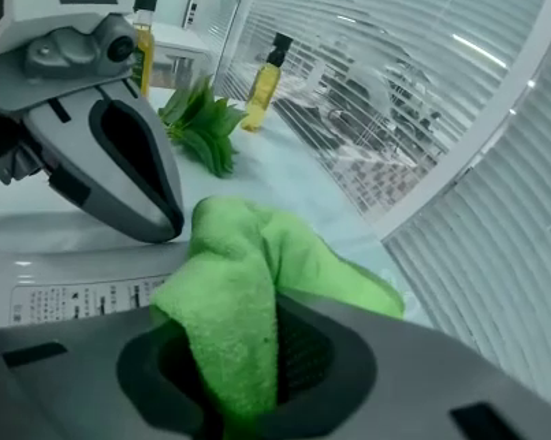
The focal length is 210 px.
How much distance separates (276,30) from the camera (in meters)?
0.54

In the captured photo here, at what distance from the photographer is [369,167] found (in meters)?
0.39

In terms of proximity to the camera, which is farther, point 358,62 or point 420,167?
point 358,62

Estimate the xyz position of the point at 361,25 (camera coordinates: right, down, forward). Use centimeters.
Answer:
(20.5, -41.2, 32.0)

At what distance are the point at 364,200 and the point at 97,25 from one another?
17.55 inches

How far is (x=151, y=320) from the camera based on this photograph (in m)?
0.07

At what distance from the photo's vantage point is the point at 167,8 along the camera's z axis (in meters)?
1.50

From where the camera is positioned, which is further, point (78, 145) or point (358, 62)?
point (358, 62)

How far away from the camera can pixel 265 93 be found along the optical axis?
35.8cm

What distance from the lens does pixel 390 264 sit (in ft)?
1.14

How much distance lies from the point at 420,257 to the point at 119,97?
46.1cm

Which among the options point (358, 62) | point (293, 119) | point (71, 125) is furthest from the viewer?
point (293, 119)

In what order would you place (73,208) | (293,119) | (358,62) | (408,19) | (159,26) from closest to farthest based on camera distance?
(73,208)
(408,19)
(358,62)
(293,119)
(159,26)

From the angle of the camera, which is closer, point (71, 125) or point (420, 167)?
point (71, 125)

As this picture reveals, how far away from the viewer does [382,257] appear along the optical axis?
34.9 cm

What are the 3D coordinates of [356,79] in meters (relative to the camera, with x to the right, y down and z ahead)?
(0.183, -0.293, 0.373)

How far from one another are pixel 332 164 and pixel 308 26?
1.349 ft

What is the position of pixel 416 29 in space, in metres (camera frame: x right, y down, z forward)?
(0.271, -0.327, 0.244)

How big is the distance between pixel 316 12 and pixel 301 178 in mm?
483

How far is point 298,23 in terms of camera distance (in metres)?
0.45

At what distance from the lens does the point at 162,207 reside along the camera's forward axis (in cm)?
11.1

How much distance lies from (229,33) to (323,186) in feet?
3.16

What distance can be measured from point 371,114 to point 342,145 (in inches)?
3.60
